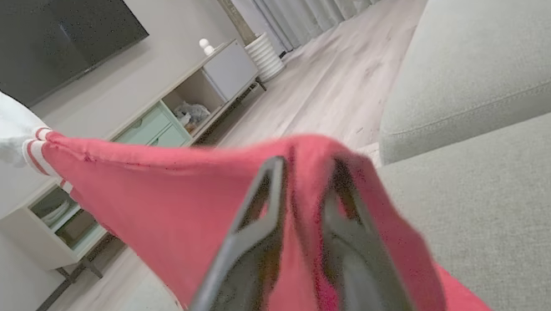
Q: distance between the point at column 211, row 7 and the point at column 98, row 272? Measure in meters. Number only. 2.45
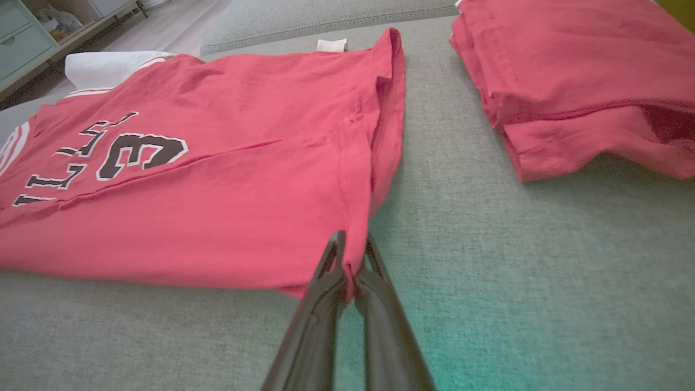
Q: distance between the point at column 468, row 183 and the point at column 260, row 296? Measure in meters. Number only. 0.12
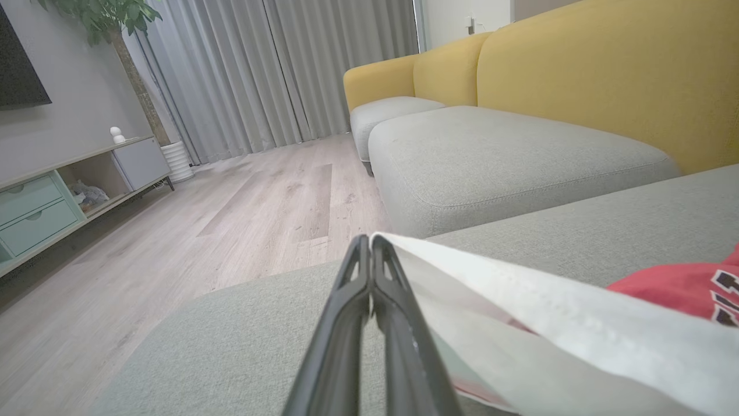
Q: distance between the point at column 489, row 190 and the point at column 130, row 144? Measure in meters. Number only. 2.54
